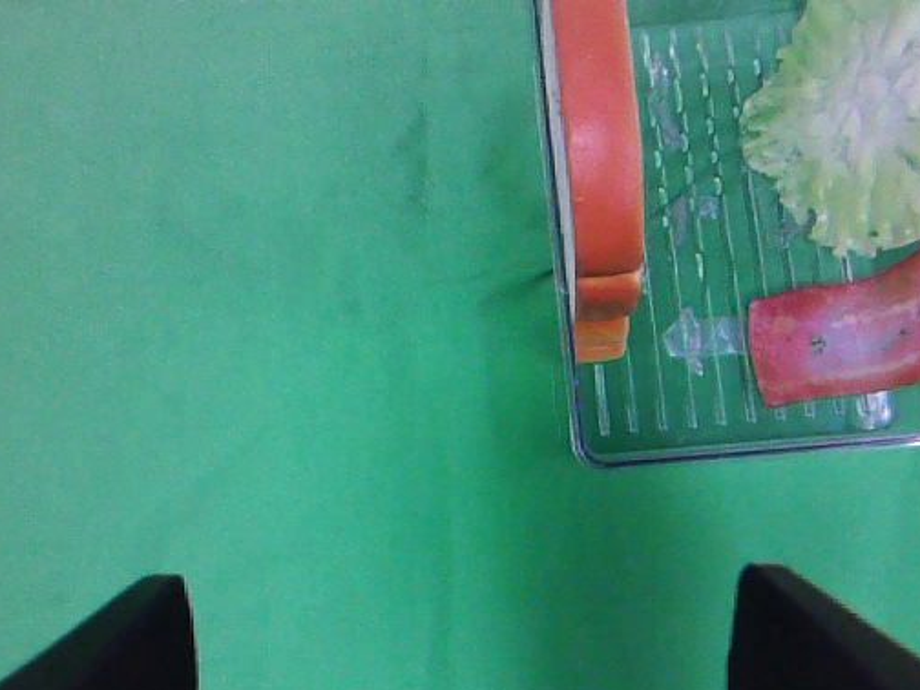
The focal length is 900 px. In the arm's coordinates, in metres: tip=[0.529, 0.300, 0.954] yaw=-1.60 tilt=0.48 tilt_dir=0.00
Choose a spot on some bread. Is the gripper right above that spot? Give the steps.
Bread: pixel (592, 165)
Going straight down, the gripper lands at: (455, 549)
Offset right in the picture ~ 0.033 m
Offset up in the picture ~ 0.100 m
Picture right, in the arm's axes = (cos(yaw), sin(yaw)) = (cos(-1.60), sin(-1.60)) = (-0.029, -1.000)
Picture up, in the arm's axes = (-sin(yaw), cos(yaw)) = (1.000, -0.029)
Move = offset right * picture right + offset up * picture up = 0.033 * (-0.029, -1.000) + 0.100 * (1.000, -0.029) = (0.099, -0.036) m
Goal = tip + move = (0.529, 0.300) + (0.099, -0.036) = (0.628, 0.264) m
Length of the move = sqrt(0.099**2 + (-0.036)**2) = 0.105 m
Lined up (within 0.02 m)? 0.105 >= 0.02, so no
